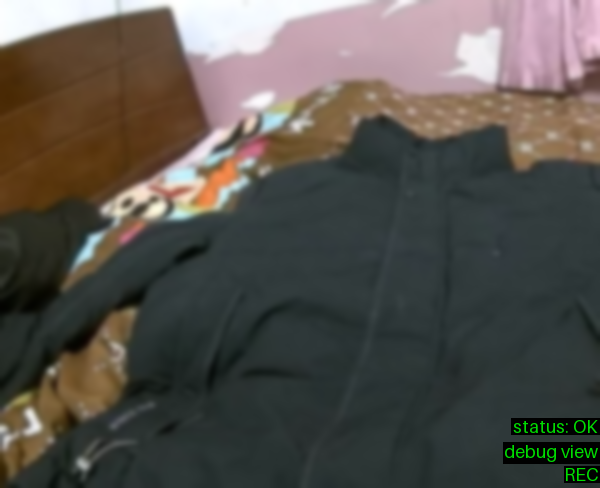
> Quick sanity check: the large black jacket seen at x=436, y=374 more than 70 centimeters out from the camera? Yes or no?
No
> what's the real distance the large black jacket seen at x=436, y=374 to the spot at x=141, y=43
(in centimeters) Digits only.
144.2
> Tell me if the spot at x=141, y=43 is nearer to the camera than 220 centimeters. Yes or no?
Yes
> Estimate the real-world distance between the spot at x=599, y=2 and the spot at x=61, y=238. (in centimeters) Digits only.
131.3
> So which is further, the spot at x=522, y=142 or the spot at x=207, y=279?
spot at x=522, y=142
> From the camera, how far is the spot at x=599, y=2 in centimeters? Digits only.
108.8
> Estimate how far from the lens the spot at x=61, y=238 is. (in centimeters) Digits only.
84.6
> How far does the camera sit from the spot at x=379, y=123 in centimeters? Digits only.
75.4
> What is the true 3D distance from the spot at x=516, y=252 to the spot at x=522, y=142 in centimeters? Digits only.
42.7
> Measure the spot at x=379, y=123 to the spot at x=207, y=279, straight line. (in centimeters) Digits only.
39.6
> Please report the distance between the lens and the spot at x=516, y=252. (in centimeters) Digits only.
45.8
